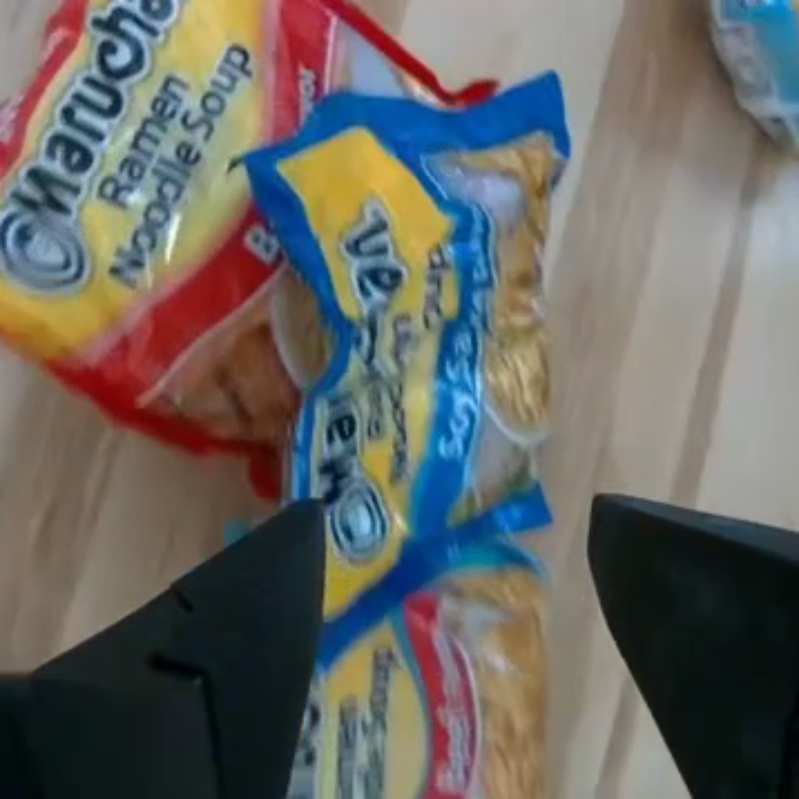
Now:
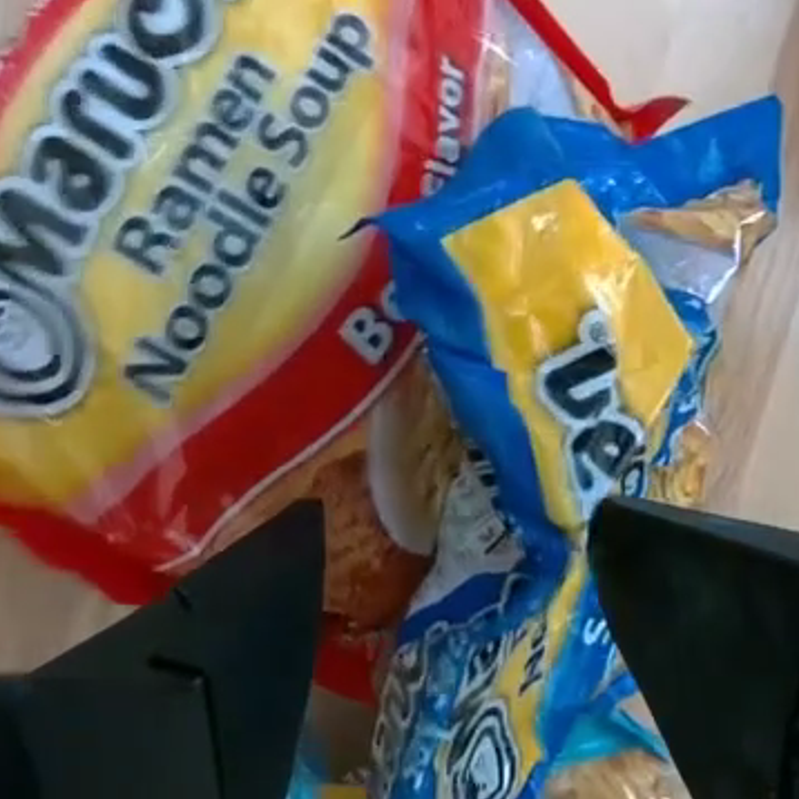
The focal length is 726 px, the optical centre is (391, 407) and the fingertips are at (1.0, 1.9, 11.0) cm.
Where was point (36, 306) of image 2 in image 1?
[53, 231]
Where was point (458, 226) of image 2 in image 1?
[286, 158]
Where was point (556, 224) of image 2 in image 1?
[349, 155]
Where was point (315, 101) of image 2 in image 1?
[217, 100]
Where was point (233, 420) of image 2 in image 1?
[178, 299]
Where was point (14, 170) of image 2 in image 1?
[36, 155]
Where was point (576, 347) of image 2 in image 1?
[363, 225]
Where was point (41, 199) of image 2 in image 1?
[53, 170]
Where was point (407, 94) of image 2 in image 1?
[276, 91]
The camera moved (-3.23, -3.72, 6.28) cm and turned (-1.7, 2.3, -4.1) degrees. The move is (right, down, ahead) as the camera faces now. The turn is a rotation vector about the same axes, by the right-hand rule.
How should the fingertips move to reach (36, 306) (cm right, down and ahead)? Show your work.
Same point in image 1: (53, 231)
Lens distortion: small
Without the rotation = (53, 231) rotated by (1.7, -2.3, 4.1) degrees = (29, 179)
Shift in y = 179 − 306 = -127 px
Pixels from centre = 179 − 407 = -228 px
Depth = (focal length × move down − pixels from centre × move ahead) / shift = (726 × (-3.72) − (-228) × 6.28) / (-127) = (-2700.72 − (-1431.84)) / (-127) = -1268.88 / (-127) = 10.0 cm
Right of the camera = (x − centre x) × depth / focal length = (36 − 391) × 10.0 / 726 = -4.9 cm
Down from the camera = (y − centre y) × depth / focal length = (306 − 407) × 10.0 / 726 = -1.4 cm
Offset = (right, down, depth) − fingertips = (-4.9, -1.4, 10.0) − (1.0, 1.9, 11.0) = (-5.9, -3.3, -1.0) cm
Between the fingers? no
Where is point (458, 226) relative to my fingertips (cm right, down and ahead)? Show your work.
Same point in image 1: (286, 158)
Lens distortion: small
Without the rotation = (286, 158) rotated by (1.7, -2.3, 4.1) degrees = (274, 124)
Shift in x = 274 − 458 = -184 px
Pixels from centre = 274 − 391 = -117 px
Depth = (focal length × move right − pixels from centre × move ahead) / shift = (726 × (-3.23) − (-117) × 6.28) / (-184) = (-2344.98 − (-734.76)) / (-184) = -1610.22 / (-184) = 8.8 cm
Right of the camera = (x − centre x) × depth / focal length = (458 − 391) × 8.8 / 726 = 0.8 cm
Down from the camera = (y − centre y) × depth / focal length = (226 − 407) × 8.8 / 726 = -2.2 cm
Offset = (right, down, depth) − fingertips = (0.8, -2.2, 8.8) − (1.0, 1.9, 11.0) = (-0.2, -4.1, -2.2) cm
Between the fingers? no
